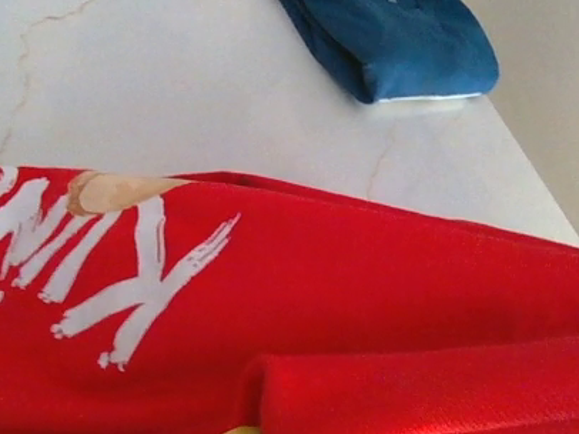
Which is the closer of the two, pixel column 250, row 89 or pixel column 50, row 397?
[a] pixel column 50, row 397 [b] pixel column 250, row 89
[a]
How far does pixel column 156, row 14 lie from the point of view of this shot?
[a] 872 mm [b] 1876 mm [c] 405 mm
[c]
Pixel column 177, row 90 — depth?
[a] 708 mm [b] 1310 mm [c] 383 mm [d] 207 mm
[c]
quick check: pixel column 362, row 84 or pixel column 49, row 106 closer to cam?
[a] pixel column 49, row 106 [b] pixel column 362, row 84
[a]
